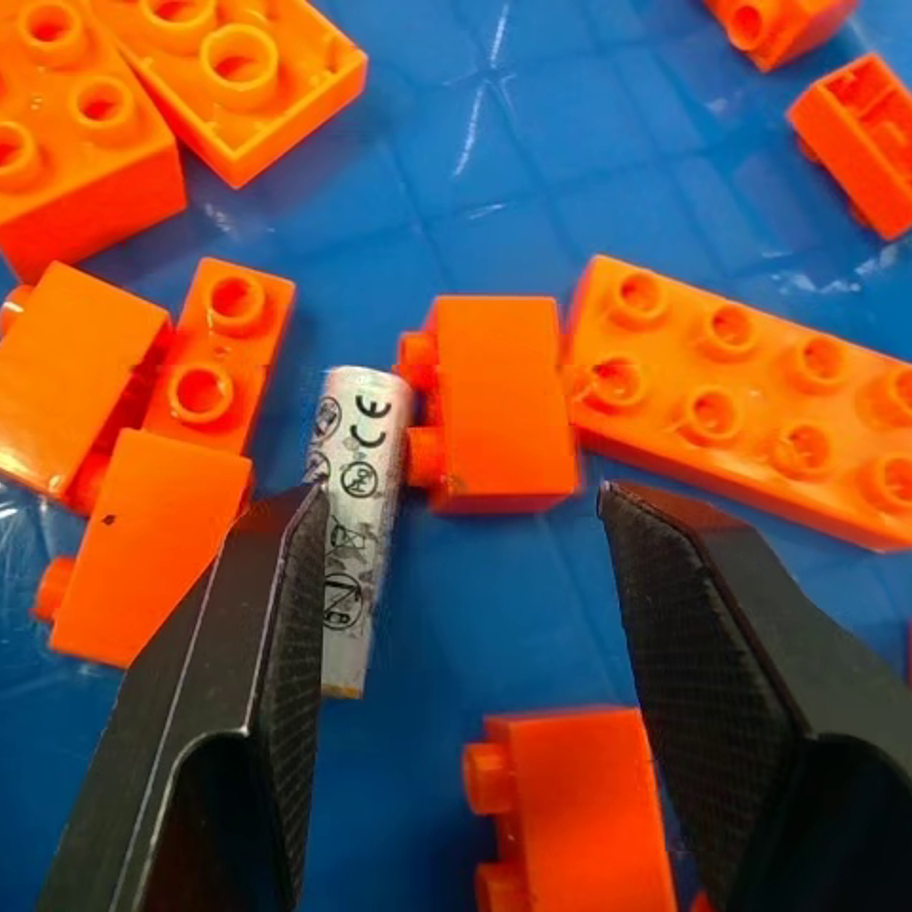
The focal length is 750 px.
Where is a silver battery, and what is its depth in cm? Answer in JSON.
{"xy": [352, 523], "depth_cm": 10.9}
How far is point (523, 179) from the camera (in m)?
0.144
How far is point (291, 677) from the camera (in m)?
0.072
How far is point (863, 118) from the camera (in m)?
0.144
